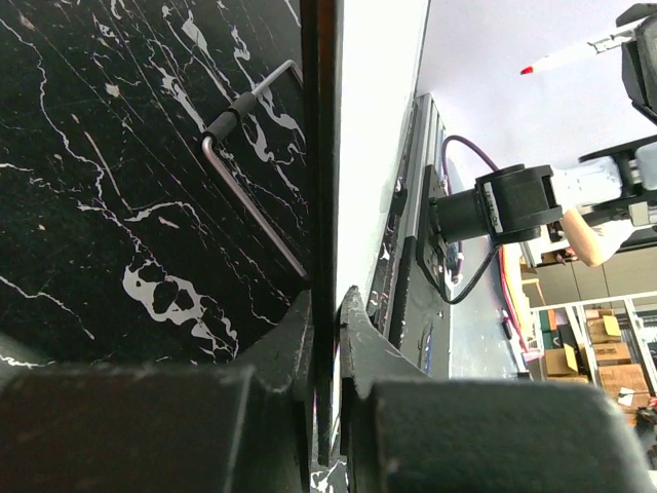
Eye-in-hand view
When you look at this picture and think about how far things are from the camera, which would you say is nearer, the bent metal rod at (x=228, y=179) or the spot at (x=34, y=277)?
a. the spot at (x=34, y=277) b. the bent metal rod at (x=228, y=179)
a
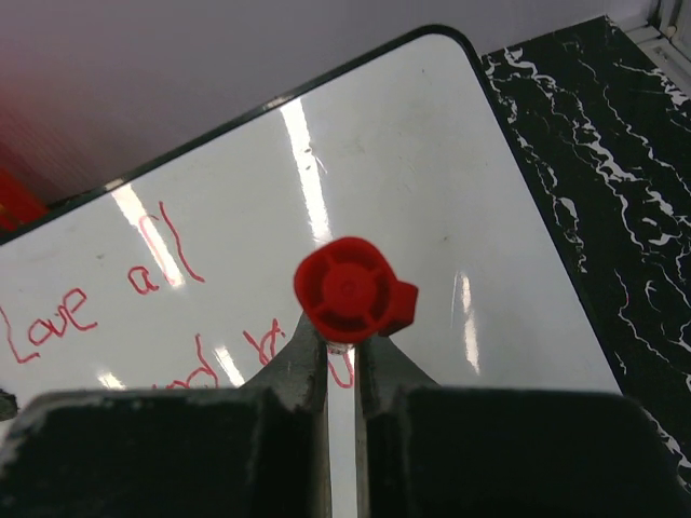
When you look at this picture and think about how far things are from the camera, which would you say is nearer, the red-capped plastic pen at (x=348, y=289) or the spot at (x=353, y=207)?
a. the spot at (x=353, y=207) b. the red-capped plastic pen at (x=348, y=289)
b
